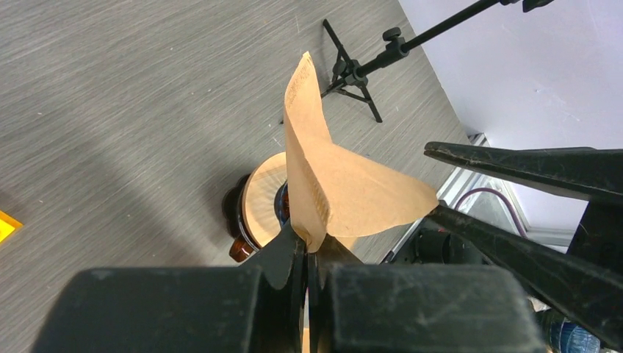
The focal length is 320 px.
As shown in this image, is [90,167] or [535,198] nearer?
[90,167]

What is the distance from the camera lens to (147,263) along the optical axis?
35.9cm

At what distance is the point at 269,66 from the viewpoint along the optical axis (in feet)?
1.484

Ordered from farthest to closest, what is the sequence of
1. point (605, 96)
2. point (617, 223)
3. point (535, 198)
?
point (535, 198), point (605, 96), point (617, 223)

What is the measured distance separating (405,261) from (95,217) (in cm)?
46.1

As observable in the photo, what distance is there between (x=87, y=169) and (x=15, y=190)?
2.40 inches

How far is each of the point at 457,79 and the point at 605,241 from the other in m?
0.607

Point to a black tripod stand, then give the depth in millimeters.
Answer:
(352, 74), 438 millimeters

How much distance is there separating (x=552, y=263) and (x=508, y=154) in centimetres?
4.1

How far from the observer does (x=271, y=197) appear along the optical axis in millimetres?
337

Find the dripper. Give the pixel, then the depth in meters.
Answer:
(261, 198), 0.332 meters

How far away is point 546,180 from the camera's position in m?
0.113

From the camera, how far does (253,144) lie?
1.423 ft

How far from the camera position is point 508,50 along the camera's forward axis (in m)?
0.560

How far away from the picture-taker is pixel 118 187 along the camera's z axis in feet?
1.146

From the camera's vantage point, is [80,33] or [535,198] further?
[535,198]

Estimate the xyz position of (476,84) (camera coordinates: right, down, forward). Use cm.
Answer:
(33.5, -19.1, 63.9)

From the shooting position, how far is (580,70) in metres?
0.510

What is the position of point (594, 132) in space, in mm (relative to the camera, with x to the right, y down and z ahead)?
(499, -80, 553)
